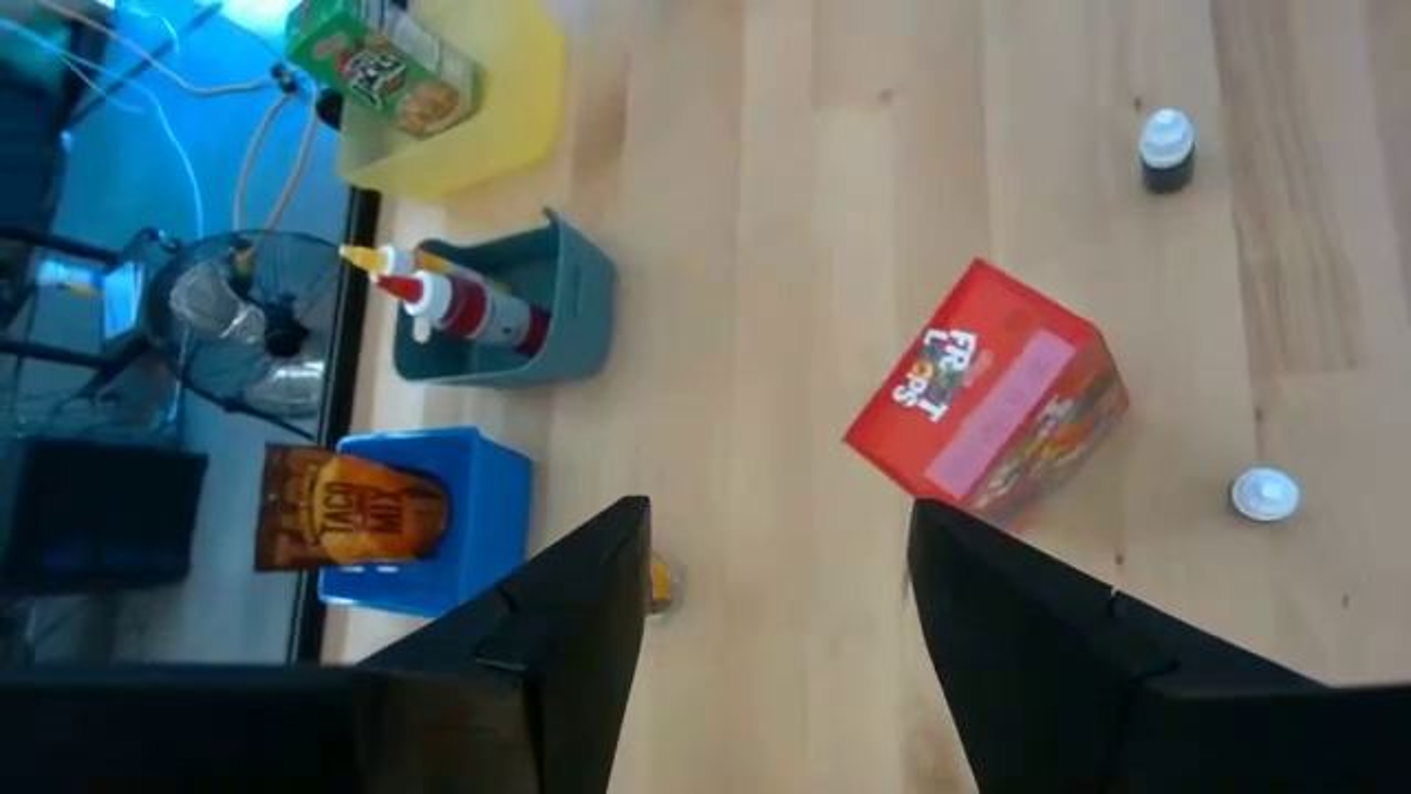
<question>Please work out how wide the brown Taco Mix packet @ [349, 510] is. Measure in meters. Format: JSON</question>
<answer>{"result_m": 0.068}</answer>
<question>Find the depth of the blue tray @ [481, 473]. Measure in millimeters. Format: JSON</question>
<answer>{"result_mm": 425}</answer>
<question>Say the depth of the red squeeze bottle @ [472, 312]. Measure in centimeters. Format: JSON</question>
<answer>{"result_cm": 43.2}</answer>
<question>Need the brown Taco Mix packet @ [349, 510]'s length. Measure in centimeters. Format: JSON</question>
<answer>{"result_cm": 11.8}</answer>
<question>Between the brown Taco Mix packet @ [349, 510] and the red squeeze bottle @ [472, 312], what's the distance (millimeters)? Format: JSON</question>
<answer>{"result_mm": 156}</answer>
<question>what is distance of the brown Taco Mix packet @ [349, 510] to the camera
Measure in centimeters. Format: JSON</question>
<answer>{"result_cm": 46.0}</answer>
